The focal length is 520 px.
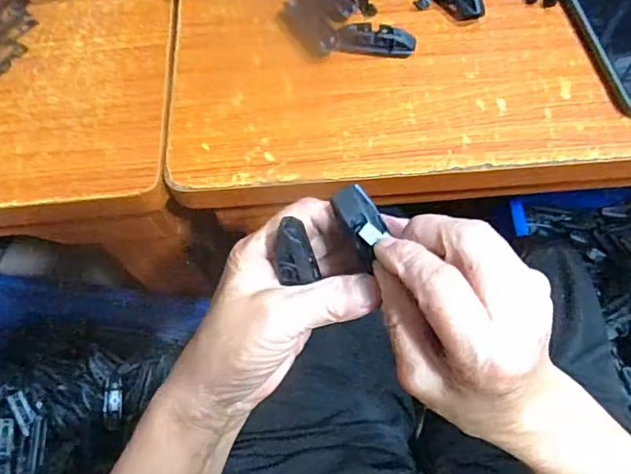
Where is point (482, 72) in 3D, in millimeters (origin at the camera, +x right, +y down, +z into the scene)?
(147, -145, 451)

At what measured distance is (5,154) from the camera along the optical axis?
0.440m

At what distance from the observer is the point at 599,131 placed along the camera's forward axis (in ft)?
1.350

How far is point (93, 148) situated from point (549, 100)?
38.1cm

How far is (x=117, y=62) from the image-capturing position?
0.479m

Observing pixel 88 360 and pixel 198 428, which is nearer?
pixel 198 428

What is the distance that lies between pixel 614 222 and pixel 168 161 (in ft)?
2.489

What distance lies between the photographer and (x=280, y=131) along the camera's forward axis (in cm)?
43.0

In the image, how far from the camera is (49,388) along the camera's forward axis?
75.2 cm

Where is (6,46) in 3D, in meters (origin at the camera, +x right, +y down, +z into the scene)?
(-0.285, -0.177, 0.491)

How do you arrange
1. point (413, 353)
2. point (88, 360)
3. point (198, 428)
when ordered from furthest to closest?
point (88, 360) > point (198, 428) > point (413, 353)

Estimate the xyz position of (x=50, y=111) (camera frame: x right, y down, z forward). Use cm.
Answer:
(-23.0, -10.9, 45.8)

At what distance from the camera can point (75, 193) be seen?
416 millimetres

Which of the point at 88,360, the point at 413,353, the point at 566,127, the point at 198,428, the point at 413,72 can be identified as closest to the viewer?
the point at 413,353

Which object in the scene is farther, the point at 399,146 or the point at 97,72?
the point at 97,72

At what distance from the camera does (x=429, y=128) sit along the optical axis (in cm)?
42.1

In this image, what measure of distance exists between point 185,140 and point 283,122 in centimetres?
8.2

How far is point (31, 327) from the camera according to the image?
761mm

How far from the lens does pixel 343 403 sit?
42.6 centimetres

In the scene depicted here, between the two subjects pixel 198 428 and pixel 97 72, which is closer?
pixel 198 428

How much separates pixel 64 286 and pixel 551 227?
0.778m

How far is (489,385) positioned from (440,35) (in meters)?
0.352

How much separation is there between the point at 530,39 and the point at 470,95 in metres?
0.092
